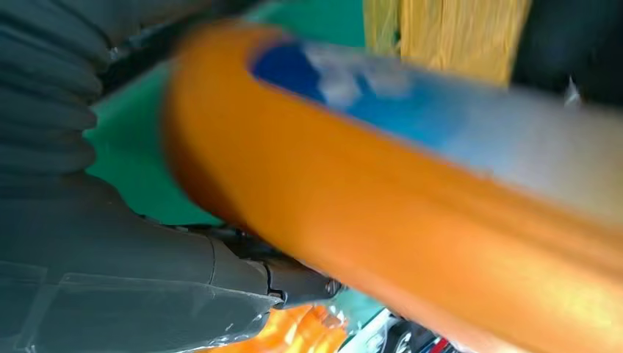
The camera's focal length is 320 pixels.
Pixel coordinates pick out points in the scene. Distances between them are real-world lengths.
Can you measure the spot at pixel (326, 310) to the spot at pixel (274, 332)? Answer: 4.8 inches
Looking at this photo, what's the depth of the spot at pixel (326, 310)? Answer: 17.4 inches
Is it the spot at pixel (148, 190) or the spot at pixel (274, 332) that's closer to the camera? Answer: the spot at pixel (148, 190)
